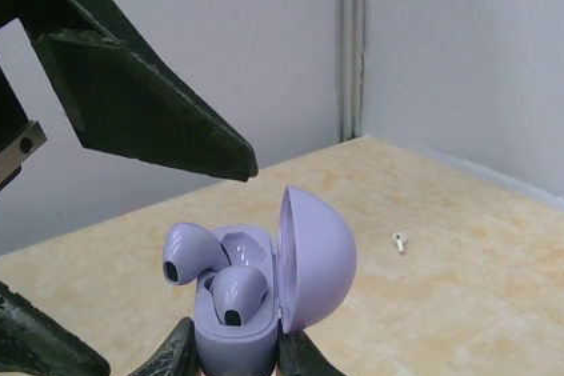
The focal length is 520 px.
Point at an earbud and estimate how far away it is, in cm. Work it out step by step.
Position in the image: (195, 251)
Edges: (180, 222), (199, 273)
Apparent size = √((199 − 180)² + (273 − 222)²) = 54 px
Physical size ≈ 1.4 cm
Depth = focal length × physical size ÷ apparent size = 520 × 1.4 ÷ 54 = 13.5 cm
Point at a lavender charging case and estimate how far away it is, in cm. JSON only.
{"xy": [310, 268], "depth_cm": 11.5}
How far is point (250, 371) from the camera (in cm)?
12.2
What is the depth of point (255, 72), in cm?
81.0
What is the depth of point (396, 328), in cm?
48.7
